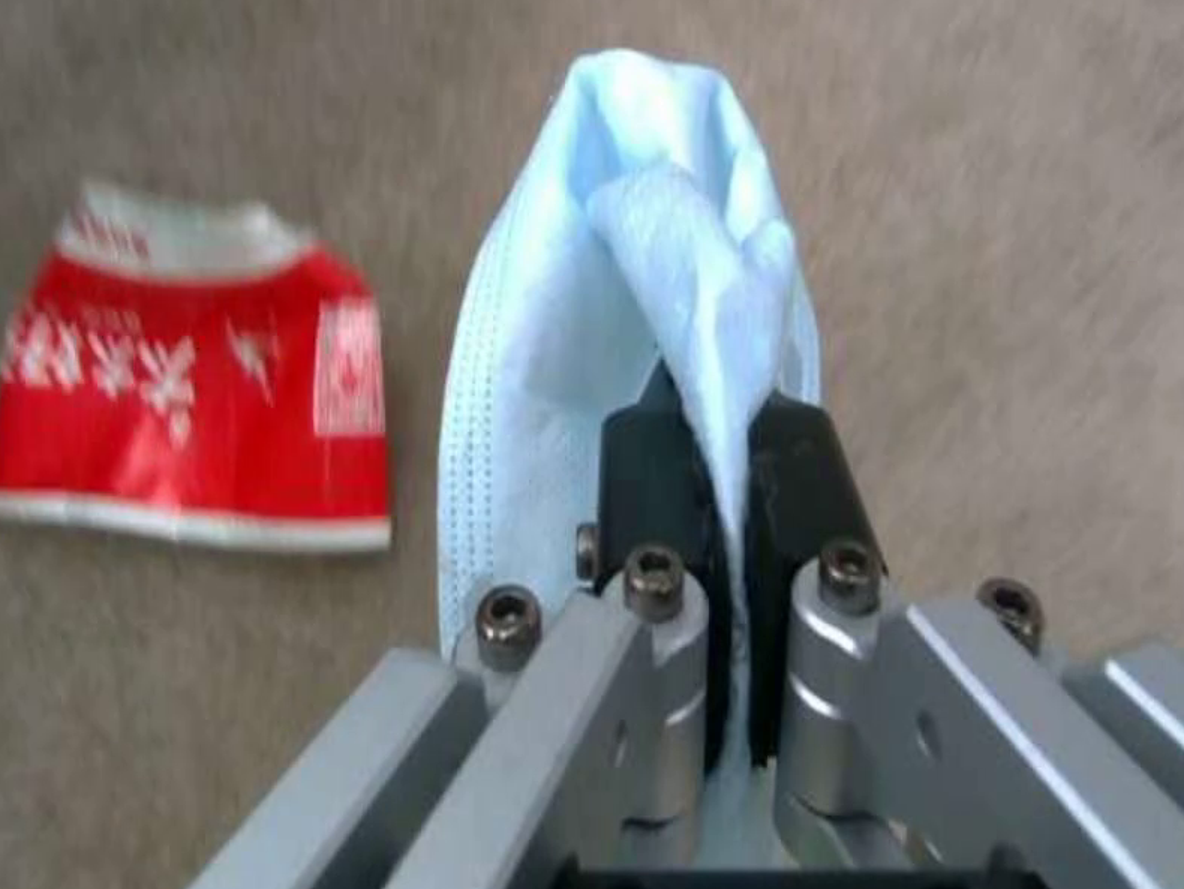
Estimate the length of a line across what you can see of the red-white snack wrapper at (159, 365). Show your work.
Actual span ≈ 14.6 cm
Opposite edges: (3, 346), (381, 392)
Span in the image = √((381 - 3)² + (392 - 346)²) = 381 px
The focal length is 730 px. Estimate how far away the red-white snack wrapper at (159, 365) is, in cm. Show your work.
Distance from the camera = focal length × actual span / span in the image = 730 × 14.6 / 381 = 28.0 cm
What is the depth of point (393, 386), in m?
0.301
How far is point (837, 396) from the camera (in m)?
0.302
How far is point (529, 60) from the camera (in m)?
0.362
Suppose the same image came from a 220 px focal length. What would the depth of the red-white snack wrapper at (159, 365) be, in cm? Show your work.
Distance from the camera = focal length × actual span / span in the image = 220 × 14.6 / 381 = 8.4 cm
